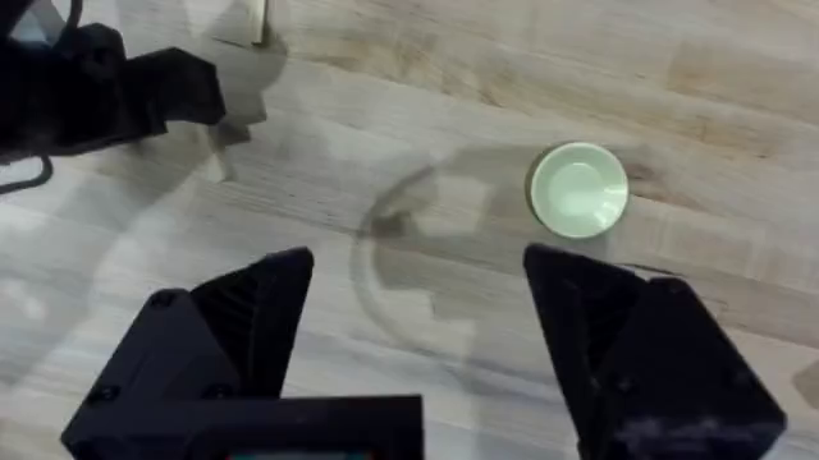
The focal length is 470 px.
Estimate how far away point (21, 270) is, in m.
0.420
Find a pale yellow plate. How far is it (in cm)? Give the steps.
Position in the image: (579, 180)
Endpoints: (527, 191), (627, 191)
Apparent size = 627 − 527 = 100 px
Real size ≈ 8.2 cm
Distance from the camera = focal length × real size / apparent size = 470 × 8.2 / 100 = 38.5 cm
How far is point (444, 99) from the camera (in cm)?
39.5
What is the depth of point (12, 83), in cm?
25.0
